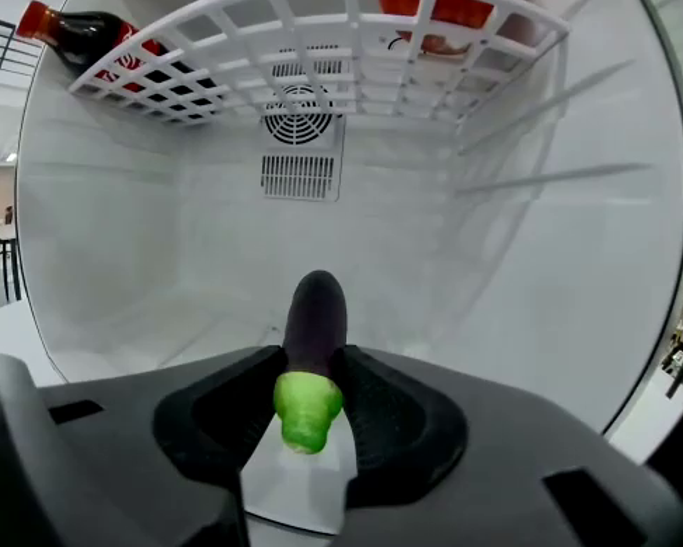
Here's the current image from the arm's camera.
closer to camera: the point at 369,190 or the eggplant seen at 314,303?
eggplant seen at 314,303
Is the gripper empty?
No, it's holding something.
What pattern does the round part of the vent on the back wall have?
It has a pattern of dark concentric rings.
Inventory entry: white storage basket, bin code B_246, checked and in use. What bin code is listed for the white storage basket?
B_246
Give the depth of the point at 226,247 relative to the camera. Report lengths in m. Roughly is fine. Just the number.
0.25
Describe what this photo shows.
A dark gripper holds a dark purple eggplant with a bright green end inside a white, box-like interior. A white basket with a dark bottle and some red or orange items is at the top, and a vent is on the back wall.
